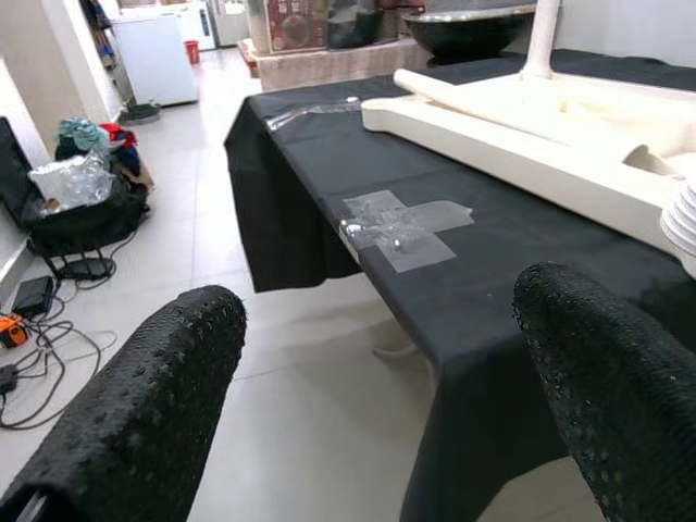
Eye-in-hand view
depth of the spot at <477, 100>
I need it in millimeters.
586 mm, roughly.
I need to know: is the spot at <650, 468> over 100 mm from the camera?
no
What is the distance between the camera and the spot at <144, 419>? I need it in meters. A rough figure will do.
0.06 m.
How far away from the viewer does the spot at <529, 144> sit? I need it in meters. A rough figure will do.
Its depth is about 0.47 m.
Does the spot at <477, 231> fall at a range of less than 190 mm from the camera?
no
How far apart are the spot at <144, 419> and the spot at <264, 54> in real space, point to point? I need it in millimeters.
Approximately 1483 mm.
